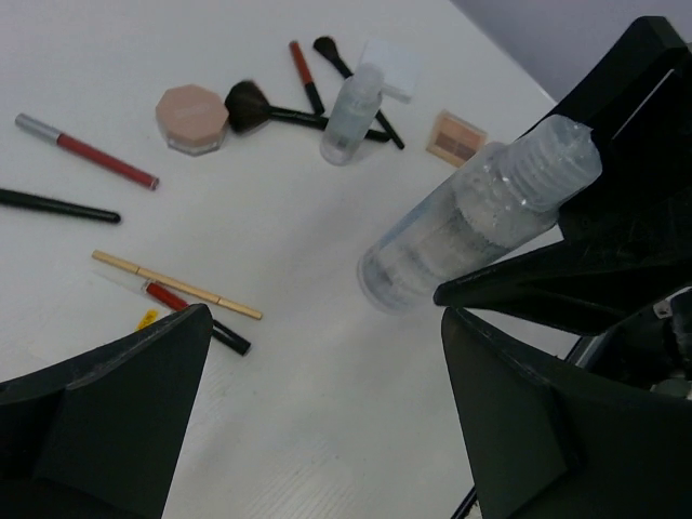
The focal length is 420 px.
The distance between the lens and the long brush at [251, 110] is 0.441 meters.
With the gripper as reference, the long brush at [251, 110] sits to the left.
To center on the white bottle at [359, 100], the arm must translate right.
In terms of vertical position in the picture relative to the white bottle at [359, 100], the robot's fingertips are further down.
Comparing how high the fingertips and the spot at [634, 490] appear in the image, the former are higher.
